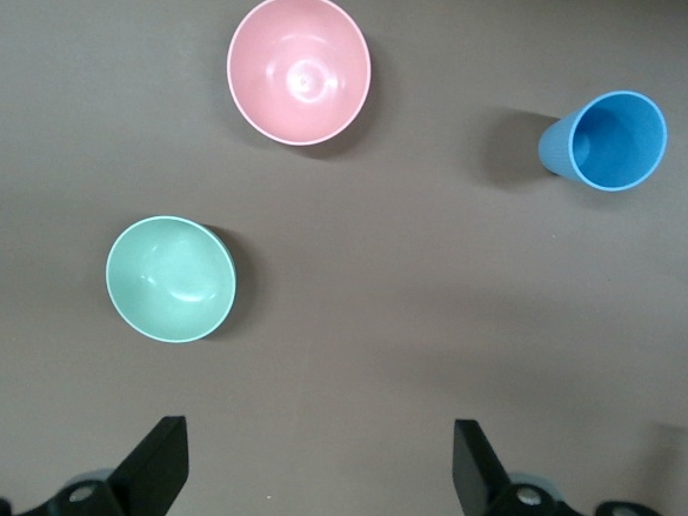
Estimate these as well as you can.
The point at (613, 327) lies at roughly 52 centimeters from the camera.
From the viewpoint of this photo, the pale green bowl at pixel (171, 277) is 53 centimeters away.
From the camera's viewpoint, the closer of the point at (328, 463) and the point at (373, 92) is the point at (373, 92).
From the viewpoint of this photo, the point at (348, 322) is 53 centimeters away.
The estimated depth of the point at (413, 355) from the camera is 54 centimeters.
